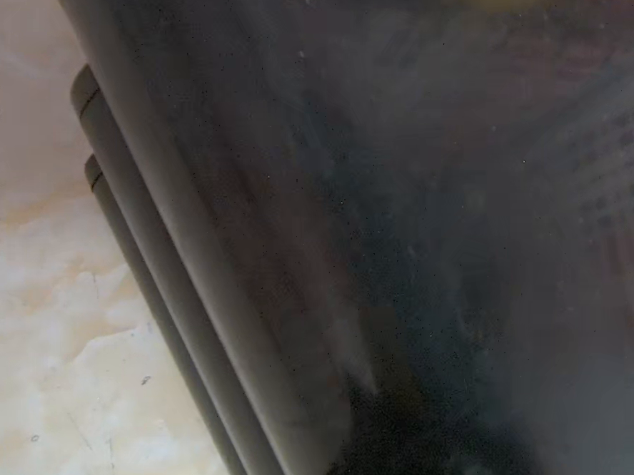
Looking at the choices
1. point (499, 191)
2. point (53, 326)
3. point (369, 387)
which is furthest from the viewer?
point (53, 326)

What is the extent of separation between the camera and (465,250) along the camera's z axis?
0.098m

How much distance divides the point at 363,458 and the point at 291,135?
0.056m

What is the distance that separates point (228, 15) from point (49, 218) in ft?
0.598

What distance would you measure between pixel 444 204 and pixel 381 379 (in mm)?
39

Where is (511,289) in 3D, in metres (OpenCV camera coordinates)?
(0.043, 0.011, 0.099)

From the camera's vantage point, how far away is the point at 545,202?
11.2 centimetres

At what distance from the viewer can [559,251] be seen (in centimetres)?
10.8

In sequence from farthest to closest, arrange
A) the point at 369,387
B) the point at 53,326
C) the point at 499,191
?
the point at 53,326, the point at 499,191, the point at 369,387

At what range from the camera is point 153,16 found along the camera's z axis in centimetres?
10.2

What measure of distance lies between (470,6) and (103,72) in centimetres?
8.3

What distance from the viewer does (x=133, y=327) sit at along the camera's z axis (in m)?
0.248

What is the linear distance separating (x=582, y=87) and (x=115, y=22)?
115mm

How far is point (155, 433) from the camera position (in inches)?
9.42

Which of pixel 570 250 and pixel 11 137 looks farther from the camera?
pixel 11 137

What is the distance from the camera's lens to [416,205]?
9.8 centimetres

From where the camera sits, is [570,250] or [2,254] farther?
[2,254]

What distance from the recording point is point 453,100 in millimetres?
109

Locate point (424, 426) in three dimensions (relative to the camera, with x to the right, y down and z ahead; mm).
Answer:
(18, 30, 79)

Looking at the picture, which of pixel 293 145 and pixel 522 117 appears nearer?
pixel 293 145

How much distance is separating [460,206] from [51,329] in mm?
200

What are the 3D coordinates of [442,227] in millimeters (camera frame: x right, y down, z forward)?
(27, -2, 98)

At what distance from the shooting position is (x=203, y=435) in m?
0.244
